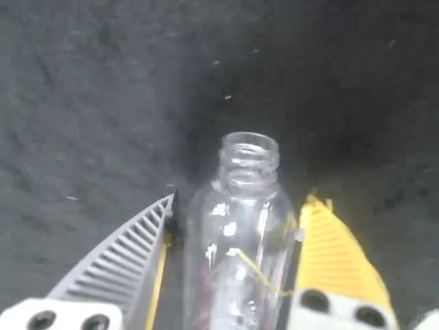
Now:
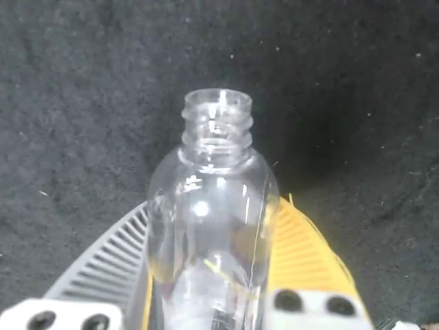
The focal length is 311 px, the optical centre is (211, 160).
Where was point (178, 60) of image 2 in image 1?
[169, 70]
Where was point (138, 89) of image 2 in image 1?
[138, 98]
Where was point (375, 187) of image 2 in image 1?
[375, 172]
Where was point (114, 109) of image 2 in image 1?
[120, 118]
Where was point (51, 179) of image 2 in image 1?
[73, 185]
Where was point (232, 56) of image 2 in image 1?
[216, 61]
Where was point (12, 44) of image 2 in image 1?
[31, 71]
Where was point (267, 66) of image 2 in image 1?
[249, 66]
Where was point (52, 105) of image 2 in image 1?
[68, 119]
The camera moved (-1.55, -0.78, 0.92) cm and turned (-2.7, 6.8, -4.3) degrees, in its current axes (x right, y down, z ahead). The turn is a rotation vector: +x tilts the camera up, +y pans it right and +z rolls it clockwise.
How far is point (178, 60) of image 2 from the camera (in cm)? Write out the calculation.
Same point in image 1: (169, 70)
Lens distortion: small
With the camera's turn undone = (169, 70) rotated by (2.7, -6.8, 4.3) degrees = (137, 47)
Shift in x = 137 - 178 = -41 px
Pixels from centre = 137 - 211 = -74 px
Depth = (focal length * move right - pixels from centre * move ahead) / shift = (311 * (-1.55) - (-74) * 0.92) / (-41) = (-482.05 - (-68.08)) / (-41) = -413.97 / (-41) = 10.1 cm
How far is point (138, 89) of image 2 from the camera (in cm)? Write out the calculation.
Same point in image 1: (138, 98)
Lens distortion: small
With the camera's turn undone = (138, 98) rotated by (2.7, -6.8, 4.3) degrees = (102, 73)
Shift in x = 102 - 138 = -36 px
Pixels from centre = 102 - 211 = -109 px
Depth = (focal length * move right - pixels from centre * move ahead) / shift = (311 * (-1.55) - (-109) * 0.92) / (-36) = (-482.05 - (-100.28)) / (-36) = -381.77 / (-36) = 10.6 cm
